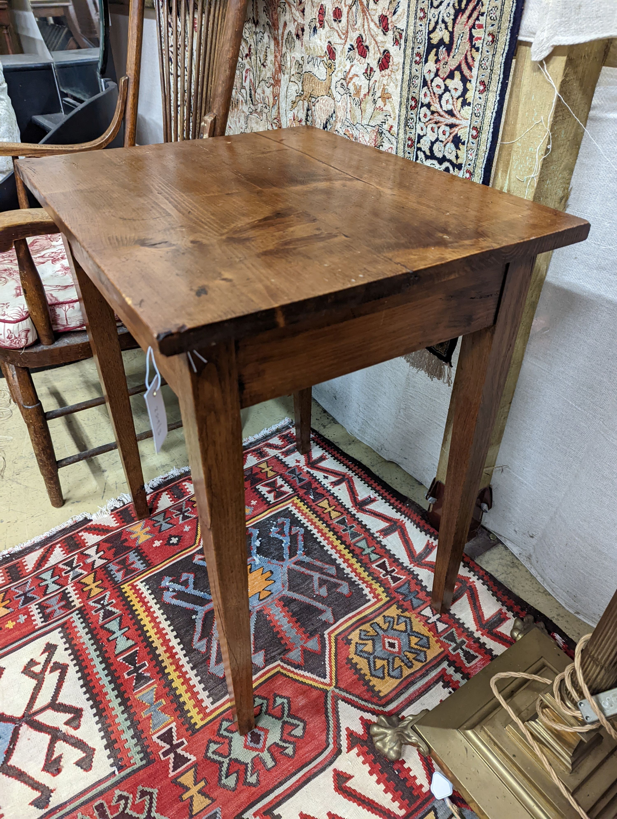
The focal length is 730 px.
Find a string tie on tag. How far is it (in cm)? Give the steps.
Pixel: (155, 370)
Edge pixels: (149, 347), (155, 395)
Apparent span = √((155 − 149)² + (395 − 347)²) = 48 px
True span ≈ 4.9 cm
Distance = focal length × true span ÷ apparent span = 730 × 4.9 ÷ 48 = 74.5 cm
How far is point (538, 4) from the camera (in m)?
0.930
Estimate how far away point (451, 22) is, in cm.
104.6
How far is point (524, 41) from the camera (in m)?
0.969
